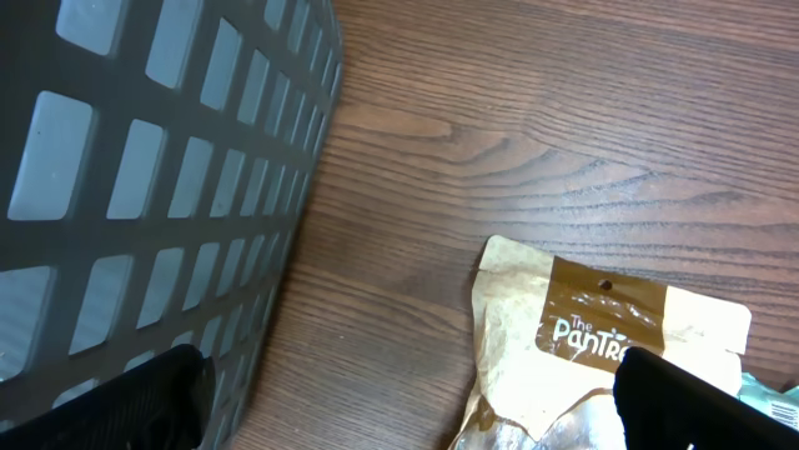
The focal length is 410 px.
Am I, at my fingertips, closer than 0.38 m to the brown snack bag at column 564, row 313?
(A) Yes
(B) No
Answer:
(A) Yes
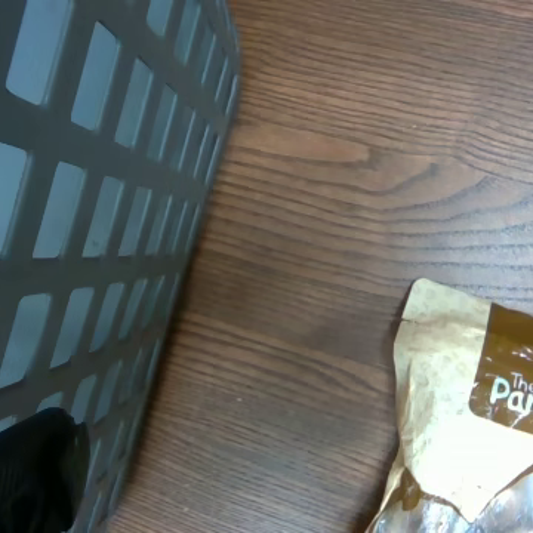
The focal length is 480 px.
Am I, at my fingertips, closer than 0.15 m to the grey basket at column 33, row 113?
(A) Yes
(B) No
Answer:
(A) Yes
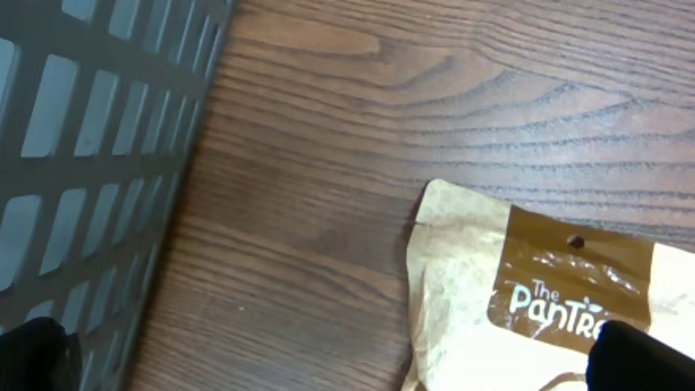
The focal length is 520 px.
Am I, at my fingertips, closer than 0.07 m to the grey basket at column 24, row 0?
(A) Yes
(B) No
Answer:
(B) No
